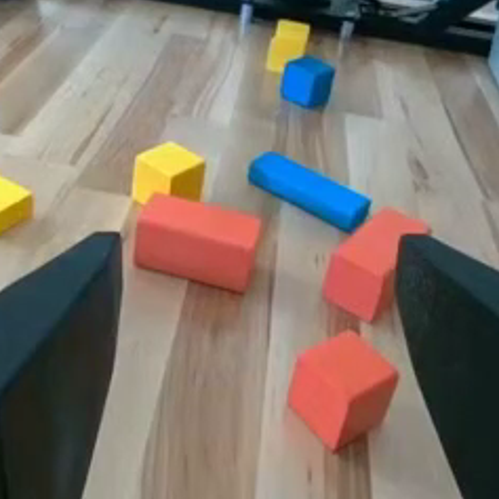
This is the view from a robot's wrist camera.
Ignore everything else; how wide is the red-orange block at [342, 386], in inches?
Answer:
1.6 inches
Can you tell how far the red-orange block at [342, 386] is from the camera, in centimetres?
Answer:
26.7 centimetres
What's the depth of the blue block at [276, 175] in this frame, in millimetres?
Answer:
432 millimetres
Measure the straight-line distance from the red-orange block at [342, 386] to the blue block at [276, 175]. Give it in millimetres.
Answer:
182 millimetres
